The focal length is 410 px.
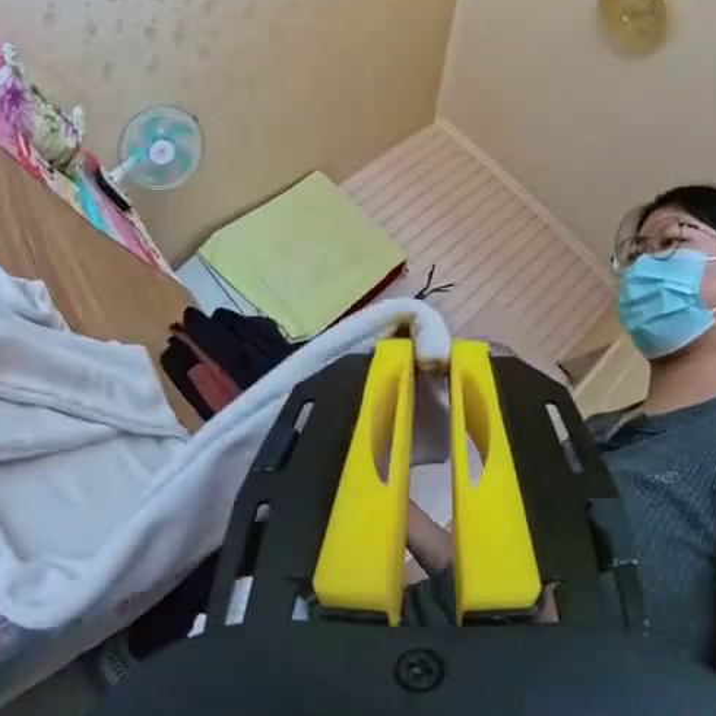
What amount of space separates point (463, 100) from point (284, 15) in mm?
1565

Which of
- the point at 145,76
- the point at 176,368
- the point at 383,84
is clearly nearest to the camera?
the point at 176,368

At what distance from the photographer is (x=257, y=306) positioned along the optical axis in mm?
2431

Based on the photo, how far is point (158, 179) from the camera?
5.151ft

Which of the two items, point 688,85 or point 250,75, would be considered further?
point 250,75

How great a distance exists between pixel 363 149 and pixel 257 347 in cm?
237.3

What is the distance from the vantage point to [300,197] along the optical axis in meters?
2.637

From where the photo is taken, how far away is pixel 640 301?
0.398 metres

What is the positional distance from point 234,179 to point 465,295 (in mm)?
1729

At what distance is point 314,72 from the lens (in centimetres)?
197.9

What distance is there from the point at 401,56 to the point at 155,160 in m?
1.709

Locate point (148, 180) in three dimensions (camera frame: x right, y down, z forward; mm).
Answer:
(-912, -725, 1557)

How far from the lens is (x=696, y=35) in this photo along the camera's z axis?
1.012 meters

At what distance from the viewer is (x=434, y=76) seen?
2587 millimetres

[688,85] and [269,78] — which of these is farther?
[269,78]

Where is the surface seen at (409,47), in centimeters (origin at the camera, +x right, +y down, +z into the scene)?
(24.4, -198.9, 218.8)

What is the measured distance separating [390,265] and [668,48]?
2.035m

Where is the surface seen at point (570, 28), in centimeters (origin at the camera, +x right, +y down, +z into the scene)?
(100.2, -171.1, 150.1)

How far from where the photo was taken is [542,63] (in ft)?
5.986

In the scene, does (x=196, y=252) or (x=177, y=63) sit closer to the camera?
(x=177, y=63)

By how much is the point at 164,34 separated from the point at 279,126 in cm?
95.0

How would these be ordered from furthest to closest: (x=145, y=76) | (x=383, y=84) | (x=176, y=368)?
(x=383, y=84)
(x=145, y=76)
(x=176, y=368)

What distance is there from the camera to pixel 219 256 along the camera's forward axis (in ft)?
8.051
